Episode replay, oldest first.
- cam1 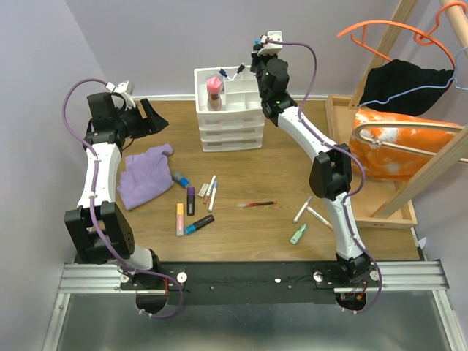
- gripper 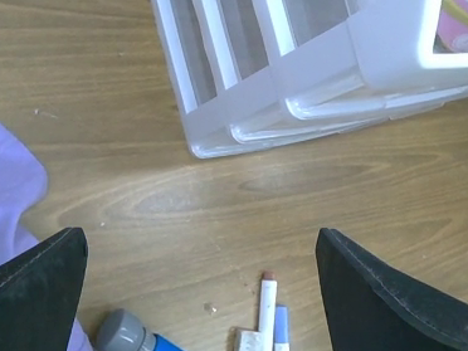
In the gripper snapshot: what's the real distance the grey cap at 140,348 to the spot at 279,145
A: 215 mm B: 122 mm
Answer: A
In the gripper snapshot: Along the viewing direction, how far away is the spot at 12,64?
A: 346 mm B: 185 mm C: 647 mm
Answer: A
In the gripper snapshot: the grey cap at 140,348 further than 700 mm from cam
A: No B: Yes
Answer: A
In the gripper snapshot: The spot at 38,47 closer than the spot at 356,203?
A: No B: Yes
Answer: B
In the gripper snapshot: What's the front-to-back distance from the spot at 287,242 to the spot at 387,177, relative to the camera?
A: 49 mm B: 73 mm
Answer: B
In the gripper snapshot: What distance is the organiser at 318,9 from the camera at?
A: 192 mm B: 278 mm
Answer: B
